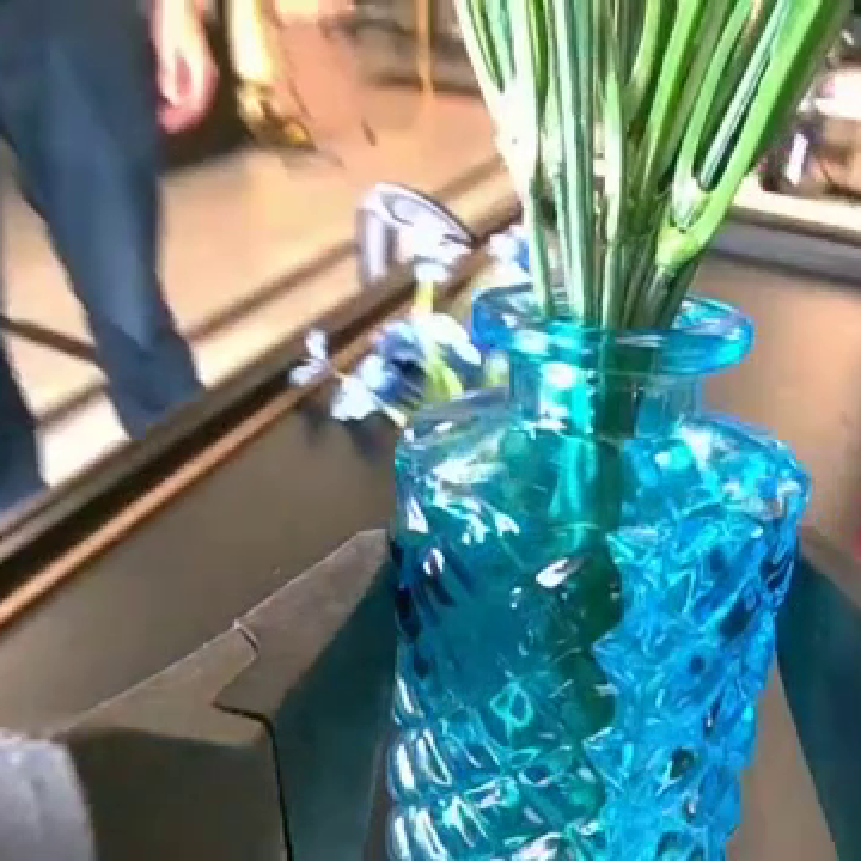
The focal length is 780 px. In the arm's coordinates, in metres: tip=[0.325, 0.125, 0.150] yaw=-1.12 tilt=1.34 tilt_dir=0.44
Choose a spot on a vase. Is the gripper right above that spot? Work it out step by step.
Vase: pixel (579, 646)
Going straight down, the gripper lands at: (586, 572)
Error right in the picture ~ -0.003 m
Error up in the picture ~ -0.023 m
Picture right, in the arm's axes = (cos(yaw), sin(yaw)) = (cos(-1.12), sin(-1.12)) = (0.436, -0.900)
Picture up, in the arm's axes = (-sin(yaw), cos(yaw)) = (0.900, 0.436)
Move = error right * picture right + error up * picture up = -0.003 * (0.436, -0.900) + (-0.023) * (0.900, 0.436) = (-0.022, -0.007) m
Goal = tip + move = (0.325, 0.125) + (-0.022, -0.007) = (0.303, 0.118) m
Length of the move = sqrt((-0.022)**2 + (-0.007)**2) = 0.023 m
Lined up (within 0.02 m)? 0.023 >= 0.02, so no
